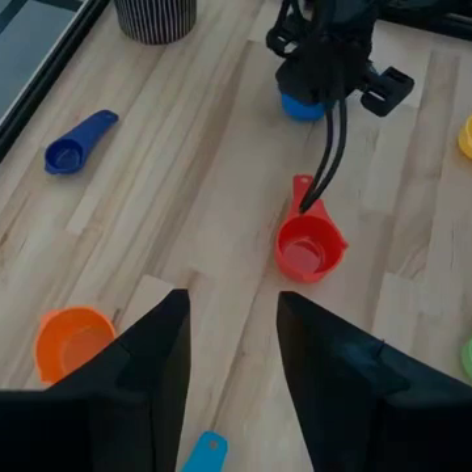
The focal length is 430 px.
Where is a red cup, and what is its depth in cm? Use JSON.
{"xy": [310, 247], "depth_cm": 51.4}
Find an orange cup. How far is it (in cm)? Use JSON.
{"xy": [76, 333], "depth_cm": 46.9}
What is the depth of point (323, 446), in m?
0.078
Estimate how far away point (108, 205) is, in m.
0.557
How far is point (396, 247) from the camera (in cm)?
52.8
